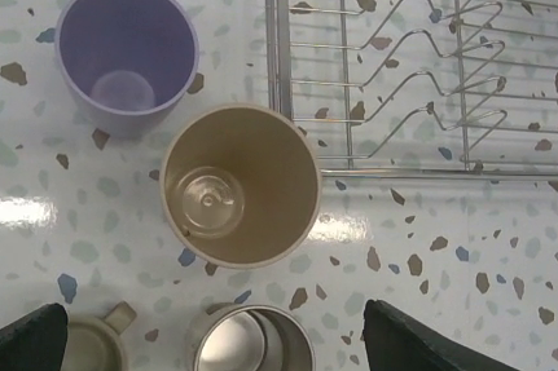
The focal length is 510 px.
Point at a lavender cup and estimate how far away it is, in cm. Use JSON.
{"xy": [124, 38], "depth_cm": 33.0}
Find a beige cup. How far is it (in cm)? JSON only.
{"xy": [240, 173], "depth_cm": 37.0}
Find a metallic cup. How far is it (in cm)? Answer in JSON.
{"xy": [249, 352], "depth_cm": 39.1}
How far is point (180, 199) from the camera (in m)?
0.38
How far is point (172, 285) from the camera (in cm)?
38.0
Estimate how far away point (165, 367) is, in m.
0.38
